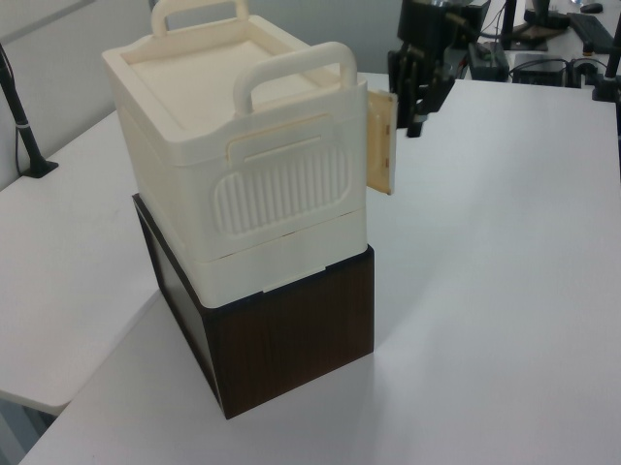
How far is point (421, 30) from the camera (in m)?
0.737
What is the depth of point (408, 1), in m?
0.764
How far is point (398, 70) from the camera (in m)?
0.836
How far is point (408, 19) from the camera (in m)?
0.742
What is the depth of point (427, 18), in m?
0.729
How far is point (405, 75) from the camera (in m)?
0.804
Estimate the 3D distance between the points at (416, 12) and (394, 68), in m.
0.112
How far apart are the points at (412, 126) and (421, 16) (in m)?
0.147
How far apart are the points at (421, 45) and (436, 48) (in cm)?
1.9
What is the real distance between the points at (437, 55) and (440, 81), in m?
0.036
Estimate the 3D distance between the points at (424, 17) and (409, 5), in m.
0.028
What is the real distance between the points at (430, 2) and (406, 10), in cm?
3.3
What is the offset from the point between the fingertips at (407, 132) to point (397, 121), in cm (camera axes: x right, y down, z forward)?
-1.4, -1.6, 0.2
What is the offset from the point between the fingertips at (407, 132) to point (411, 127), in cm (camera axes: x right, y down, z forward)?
0.3, -0.2, -2.5
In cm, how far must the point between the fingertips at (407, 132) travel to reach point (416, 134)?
2.6
